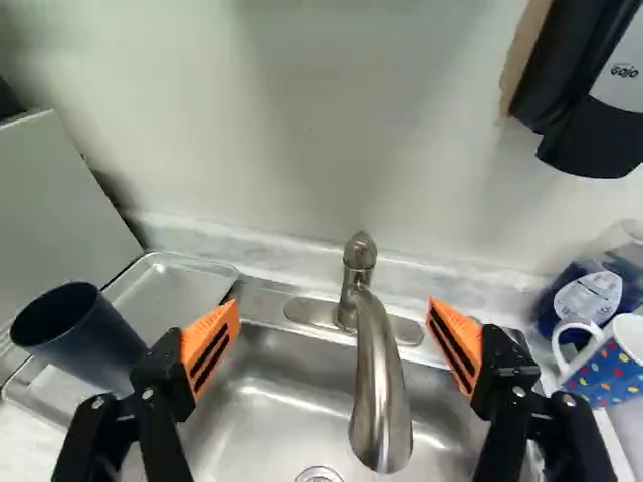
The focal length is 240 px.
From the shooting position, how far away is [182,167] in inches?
17.41

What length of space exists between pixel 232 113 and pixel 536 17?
37.7 centimetres

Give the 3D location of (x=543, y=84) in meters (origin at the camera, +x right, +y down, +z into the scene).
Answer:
(0.210, -0.165, 0.229)

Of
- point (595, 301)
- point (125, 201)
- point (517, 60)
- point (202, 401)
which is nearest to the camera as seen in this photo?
point (517, 60)

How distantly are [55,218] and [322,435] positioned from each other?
609 mm

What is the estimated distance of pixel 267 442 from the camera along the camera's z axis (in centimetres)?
47.6

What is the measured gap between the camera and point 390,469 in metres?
0.168

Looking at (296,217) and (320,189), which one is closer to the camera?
(320,189)

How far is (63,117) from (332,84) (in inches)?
20.25

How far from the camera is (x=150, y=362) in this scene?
0.108 m

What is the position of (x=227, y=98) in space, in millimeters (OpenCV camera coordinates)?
(-149, -222, 345)

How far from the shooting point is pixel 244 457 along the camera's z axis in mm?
457

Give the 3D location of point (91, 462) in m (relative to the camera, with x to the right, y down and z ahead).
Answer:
(-0.083, 0.074, 0.079)

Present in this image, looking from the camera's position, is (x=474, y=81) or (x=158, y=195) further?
(x=158, y=195)

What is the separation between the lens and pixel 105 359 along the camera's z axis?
297 millimetres

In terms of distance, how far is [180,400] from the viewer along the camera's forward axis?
115 mm

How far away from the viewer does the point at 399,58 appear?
0.274 m

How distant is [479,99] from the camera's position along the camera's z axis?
0.281 meters

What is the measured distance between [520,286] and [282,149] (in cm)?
46.8

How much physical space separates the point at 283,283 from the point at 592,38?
1.713 ft

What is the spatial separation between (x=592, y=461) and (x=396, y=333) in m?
0.366

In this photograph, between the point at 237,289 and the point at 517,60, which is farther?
the point at 237,289

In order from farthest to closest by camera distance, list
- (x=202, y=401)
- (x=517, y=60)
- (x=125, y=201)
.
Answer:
(x=125, y=201)
(x=202, y=401)
(x=517, y=60)
